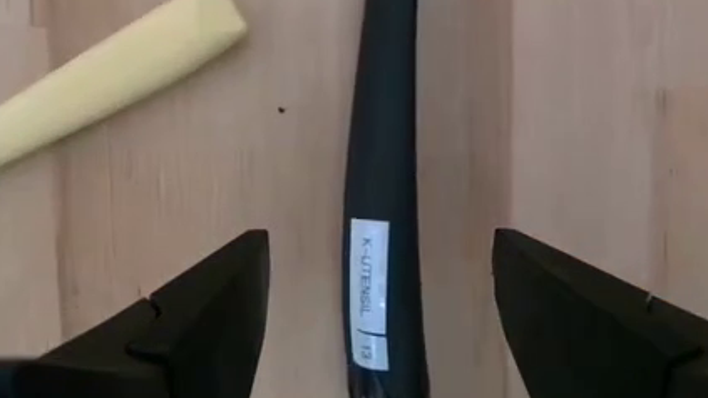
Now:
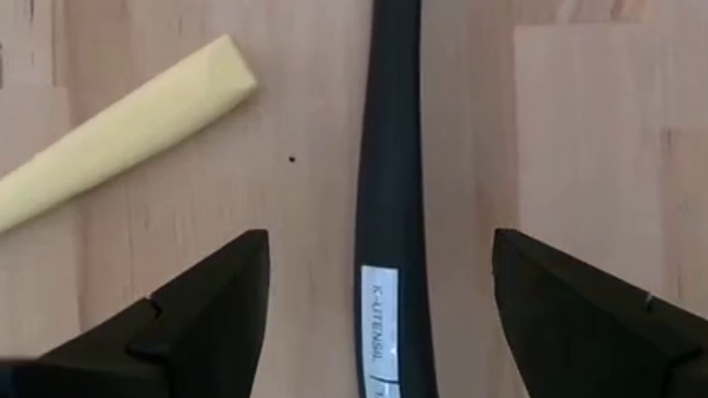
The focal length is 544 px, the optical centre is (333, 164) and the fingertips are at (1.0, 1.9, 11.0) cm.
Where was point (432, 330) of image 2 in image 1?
[419, 289]
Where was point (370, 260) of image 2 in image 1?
[360, 215]
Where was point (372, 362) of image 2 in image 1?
[359, 315]
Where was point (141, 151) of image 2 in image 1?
[125, 95]
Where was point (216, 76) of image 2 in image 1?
[205, 18]
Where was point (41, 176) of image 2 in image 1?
[16, 120]
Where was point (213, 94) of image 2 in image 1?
[202, 37]
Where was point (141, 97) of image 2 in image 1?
[126, 38]
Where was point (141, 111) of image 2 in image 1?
[125, 52]
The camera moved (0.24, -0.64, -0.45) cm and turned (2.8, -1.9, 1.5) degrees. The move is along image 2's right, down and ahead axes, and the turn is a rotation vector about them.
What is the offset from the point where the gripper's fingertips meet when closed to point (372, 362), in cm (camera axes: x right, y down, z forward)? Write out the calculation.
Match in image 1: (359, 315)
Lens distortion: small
With the camera's turn undone = (359, 315) rotated by (-2.8, 1.9, -1.5) degrees = (382, 343)
Shift in y = 343 - 362 = -19 px
Pixels from centre = 343 - 164 = 179 px
Depth = (focal length * move down - pixels from centre * move ahead) / shift = (544 * (-0.64) - 179 * (-0.45)) / (-19) = (-348.16 - (-80.55)) / (-19) = -267.61 / (-19) = 14.1 cm
Right of the camera = (x - centre x) * depth / focal length = (372 - 333) * 14.1 / 544 = 1.0 cm
Down from the camera = (y - centre y) * depth / focal length = (362 - 164) * 14.1 / 544 = 5.1 cm
Offset = (right, down, depth) - fingertips = (1.0, 5.1, 14.1) - (1.0, 1.9, 11.0) = (0.0, 3.2, 3.1) cm
Between the fingers? no
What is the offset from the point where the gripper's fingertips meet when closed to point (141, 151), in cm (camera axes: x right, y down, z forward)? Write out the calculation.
Match in image 1: (125, 95)
Lens distortion: small
With the camera's turn undone = (125, 95) rotated by (-2.8, 1.9, -1.5) degrees = (145, 128)
Shift in y = 128 - 151 = -23 px
Pixels from centre = 128 - 164 = -36 px
Depth = (focal length * move down - pixels from centre * move ahead) / shift = (544 * (-0.64) - (-36) * (-0.45)) / (-23) = (-348.16 - 16.2) / (-23) = -364.36 / (-23) = 15.8 cm
Right of the camera = (x - centre x) * depth / focal length = (141 - 333) * 15.8 / 544 = -5.6 cm
Down from the camera = (y - centre y) * depth / focal length = (151 - 164) * 15.8 / 544 = -0.4 cm
Offset = (right, down, depth) - fingertips = (-5.6, -0.4, 15.8) - (1.0, 1.9, 11.0) = (-6.6, -2.3, 4.8) cm
Between the fingers? no
